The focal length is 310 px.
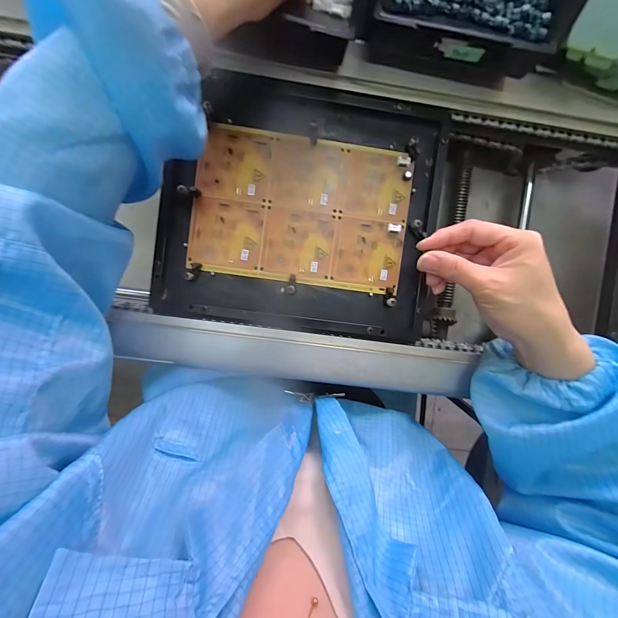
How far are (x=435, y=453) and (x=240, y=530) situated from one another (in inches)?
8.23

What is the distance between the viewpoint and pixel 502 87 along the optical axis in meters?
0.31

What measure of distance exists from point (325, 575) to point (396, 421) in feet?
0.51

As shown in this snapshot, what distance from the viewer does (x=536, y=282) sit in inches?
9.16

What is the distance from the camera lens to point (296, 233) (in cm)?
30.9

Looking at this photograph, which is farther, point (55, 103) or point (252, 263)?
point (252, 263)

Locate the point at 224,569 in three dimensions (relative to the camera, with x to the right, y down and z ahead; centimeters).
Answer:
(-4.8, 14.7, 17.5)

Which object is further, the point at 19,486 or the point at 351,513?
the point at 351,513

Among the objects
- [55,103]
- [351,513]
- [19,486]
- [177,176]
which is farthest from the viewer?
[177,176]

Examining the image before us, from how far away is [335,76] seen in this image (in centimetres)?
30.3

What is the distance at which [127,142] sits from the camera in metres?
0.19

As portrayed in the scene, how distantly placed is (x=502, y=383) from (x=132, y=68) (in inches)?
13.42

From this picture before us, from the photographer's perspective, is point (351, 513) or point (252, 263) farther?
point (252, 263)

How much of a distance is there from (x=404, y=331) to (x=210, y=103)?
28.8 centimetres

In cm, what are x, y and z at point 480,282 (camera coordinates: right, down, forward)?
(13.6, -2.1, 24.5)

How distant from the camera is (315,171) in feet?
1.01

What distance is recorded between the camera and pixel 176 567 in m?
0.16

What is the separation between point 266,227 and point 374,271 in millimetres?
118

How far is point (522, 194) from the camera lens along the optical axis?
0.41 meters

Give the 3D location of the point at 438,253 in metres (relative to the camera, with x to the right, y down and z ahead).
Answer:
(0.106, -0.046, 0.253)

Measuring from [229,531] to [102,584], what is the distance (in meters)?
0.07

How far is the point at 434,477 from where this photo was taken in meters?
0.29

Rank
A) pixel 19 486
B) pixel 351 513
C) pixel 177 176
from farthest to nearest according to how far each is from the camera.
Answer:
pixel 177 176
pixel 351 513
pixel 19 486
